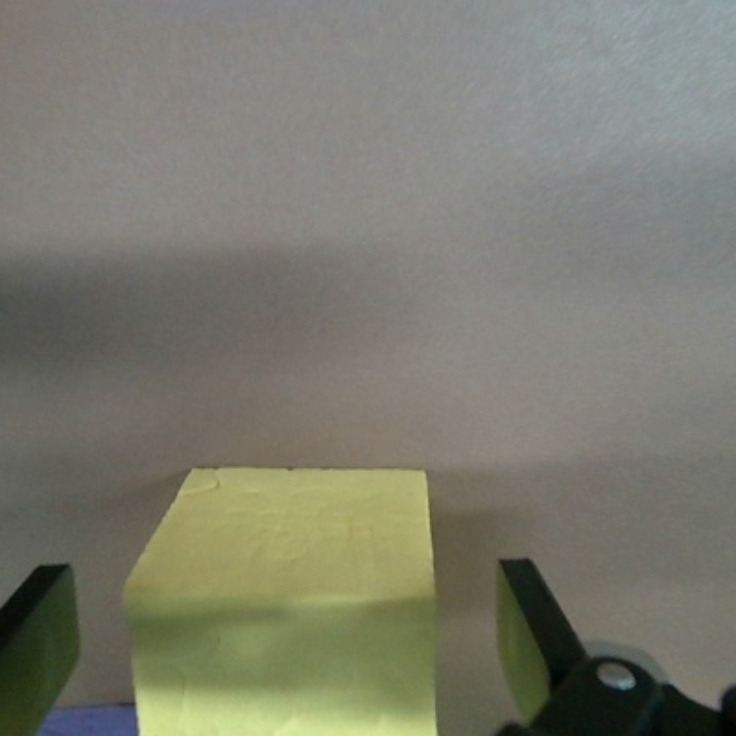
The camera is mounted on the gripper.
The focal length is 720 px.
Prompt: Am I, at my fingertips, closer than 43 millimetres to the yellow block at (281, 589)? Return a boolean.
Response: true

